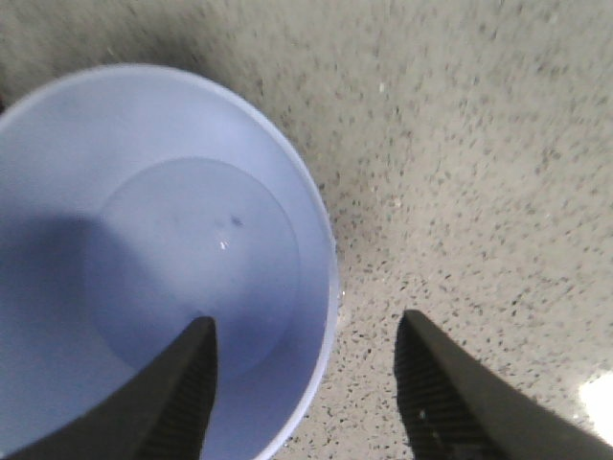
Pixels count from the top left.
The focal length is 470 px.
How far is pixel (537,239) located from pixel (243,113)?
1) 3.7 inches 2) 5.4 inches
2)

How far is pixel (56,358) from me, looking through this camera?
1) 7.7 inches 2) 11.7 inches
1)

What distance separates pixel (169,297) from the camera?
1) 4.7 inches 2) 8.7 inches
2)

